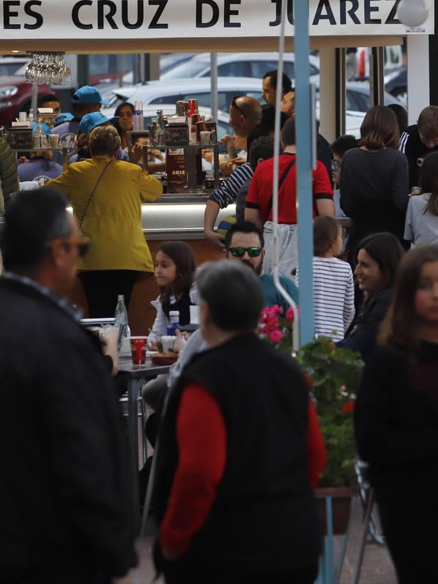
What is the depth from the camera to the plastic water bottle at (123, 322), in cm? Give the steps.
Edges: (119, 295), (127, 356)
Real size parallel to the image plane ≈ 30.5 cm
Size in the image = √((127 − 119)² + (356 − 295)²) = 62 px
Focal length ≈ 2740 px
Depth = focal length × real size / size in the image = 2740 × 30.5 / 62 = 1347.9 cm
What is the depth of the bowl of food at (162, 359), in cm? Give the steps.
Edges: (149, 359), (177, 359)
Real size parallel to the image plane ≈ 13.2 cm
Size in the image = 177 − 149 = 28 px
Depth = focal length × real size / size in the image = 2740 × 13.2 / 28 = 1291.7 cm
